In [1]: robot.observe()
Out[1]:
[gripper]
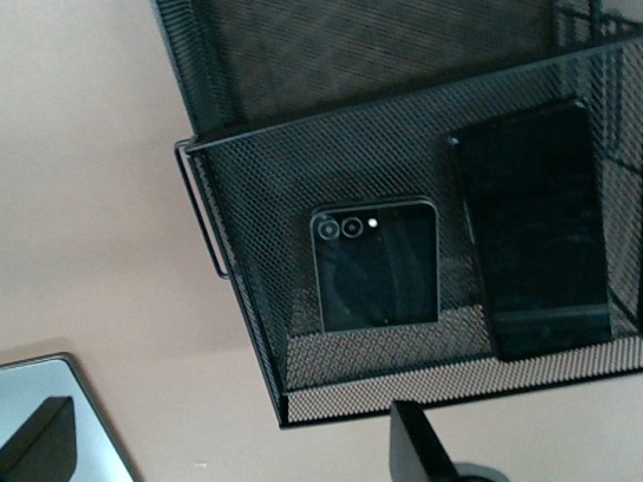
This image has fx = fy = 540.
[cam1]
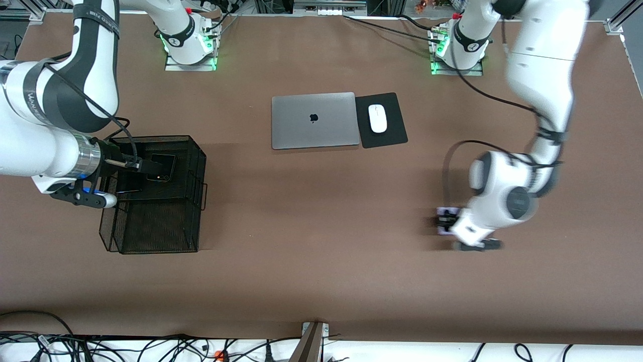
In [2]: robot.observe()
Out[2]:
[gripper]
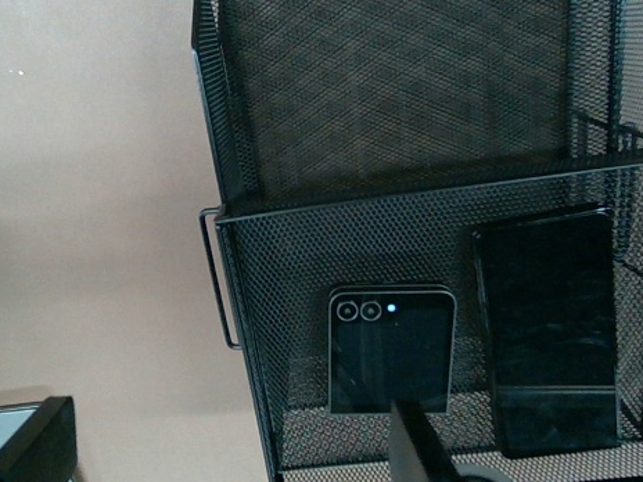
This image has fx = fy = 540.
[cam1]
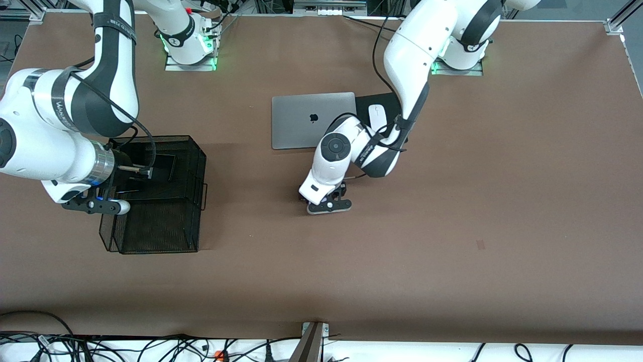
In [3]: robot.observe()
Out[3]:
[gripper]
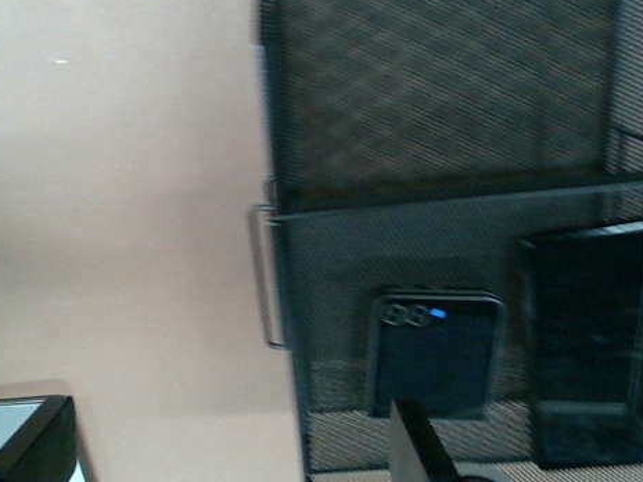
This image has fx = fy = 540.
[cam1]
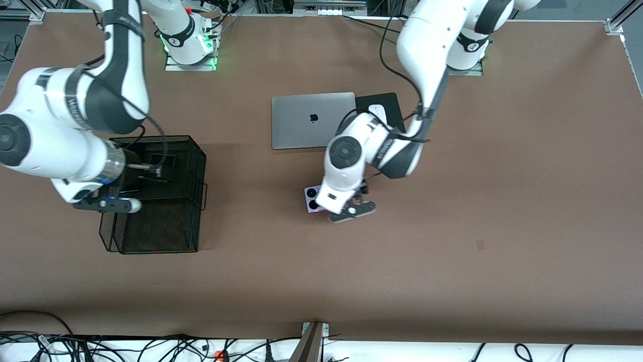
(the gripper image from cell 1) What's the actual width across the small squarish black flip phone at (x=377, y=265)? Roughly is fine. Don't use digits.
seven centimetres
